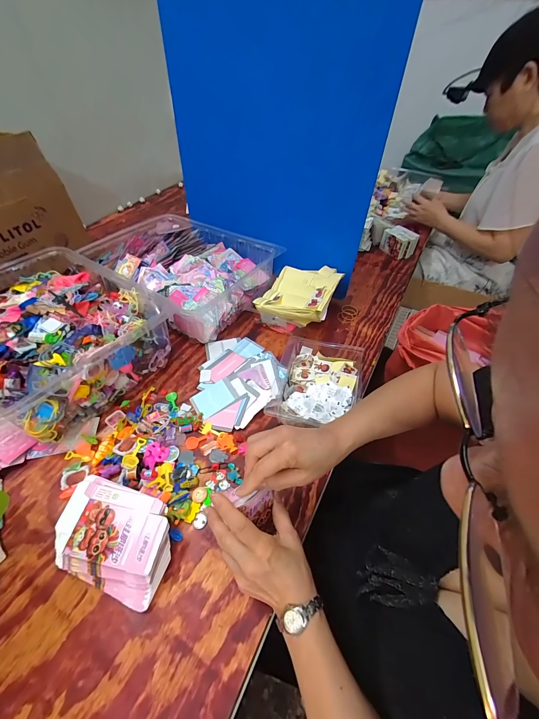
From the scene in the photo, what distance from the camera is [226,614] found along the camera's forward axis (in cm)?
36.8

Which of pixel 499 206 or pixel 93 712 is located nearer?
pixel 93 712

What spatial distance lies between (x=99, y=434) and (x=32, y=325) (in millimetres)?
235

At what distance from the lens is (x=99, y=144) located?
3.669ft

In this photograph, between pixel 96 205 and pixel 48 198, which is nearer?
pixel 48 198

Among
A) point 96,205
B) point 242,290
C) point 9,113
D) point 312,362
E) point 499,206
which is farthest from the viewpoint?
point 96,205

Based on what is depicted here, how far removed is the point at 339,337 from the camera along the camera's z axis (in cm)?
70.0

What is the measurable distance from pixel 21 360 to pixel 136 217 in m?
0.95

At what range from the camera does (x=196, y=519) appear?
1.436 feet

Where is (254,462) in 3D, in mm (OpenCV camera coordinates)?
(-18, 121, 338)

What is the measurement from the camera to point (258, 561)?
309 mm

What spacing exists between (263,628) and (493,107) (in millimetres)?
1271

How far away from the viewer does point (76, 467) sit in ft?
1.61

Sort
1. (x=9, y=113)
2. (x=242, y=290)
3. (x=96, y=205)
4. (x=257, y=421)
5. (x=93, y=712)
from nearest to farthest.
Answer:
(x=93, y=712)
(x=257, y=421)
(x=242, y=290)
(x=9, y=113)
(x=96, y=205)

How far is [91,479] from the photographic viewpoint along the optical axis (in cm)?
42.1

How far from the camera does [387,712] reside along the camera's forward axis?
27.1 cm

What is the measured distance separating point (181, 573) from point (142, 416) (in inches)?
10.64

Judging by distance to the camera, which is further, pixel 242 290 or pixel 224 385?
pixel 242 290

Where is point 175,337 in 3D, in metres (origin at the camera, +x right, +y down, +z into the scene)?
(-0.231, -0.053, 0.701)

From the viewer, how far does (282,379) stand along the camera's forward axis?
581 mm

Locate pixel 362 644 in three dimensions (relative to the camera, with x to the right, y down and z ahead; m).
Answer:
(0.101, 0.310, 0.311)

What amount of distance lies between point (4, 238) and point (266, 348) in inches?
29.59

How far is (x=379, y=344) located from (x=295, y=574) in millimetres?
511
